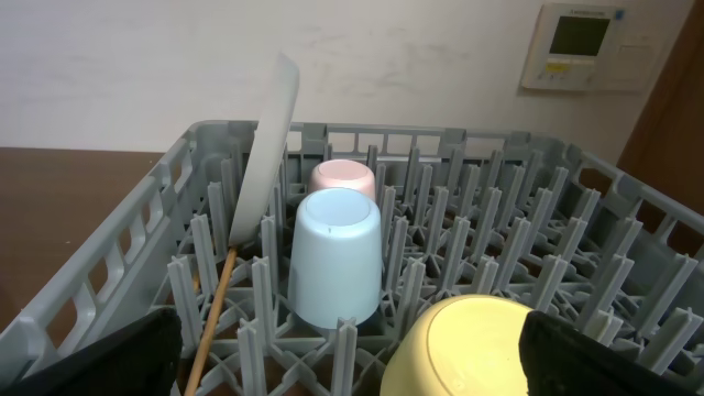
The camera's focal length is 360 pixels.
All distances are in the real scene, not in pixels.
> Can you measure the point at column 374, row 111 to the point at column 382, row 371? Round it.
44 centimeters
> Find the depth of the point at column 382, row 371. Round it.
25 centimeters
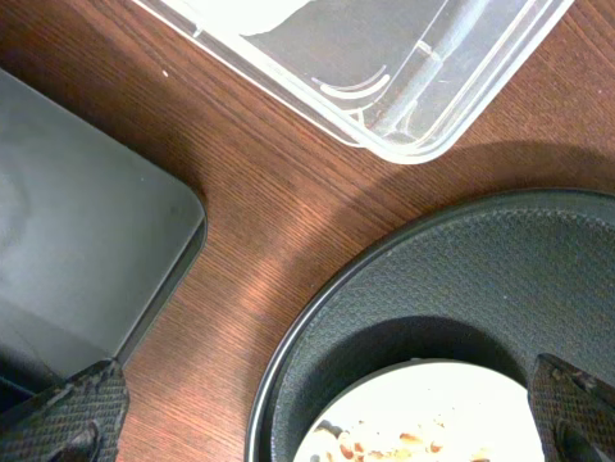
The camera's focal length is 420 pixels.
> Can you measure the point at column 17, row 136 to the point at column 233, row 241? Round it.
13 centimeters
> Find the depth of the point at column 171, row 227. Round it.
25 centimeters
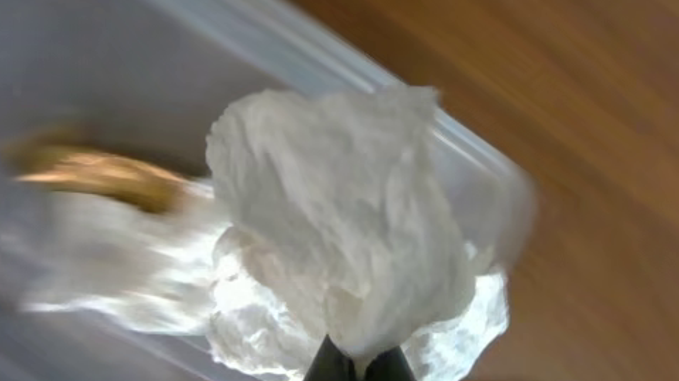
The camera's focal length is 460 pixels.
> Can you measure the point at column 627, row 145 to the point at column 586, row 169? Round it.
3 centimeters
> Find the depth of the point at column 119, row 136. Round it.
28 centimeters
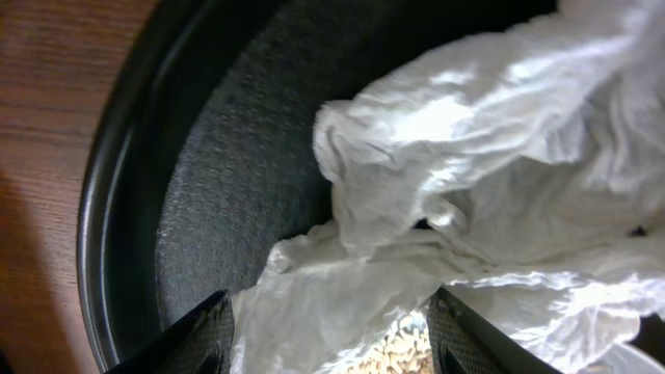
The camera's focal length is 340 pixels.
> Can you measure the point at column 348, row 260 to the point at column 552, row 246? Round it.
6 centimeters
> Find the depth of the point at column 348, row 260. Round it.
10 centimeters
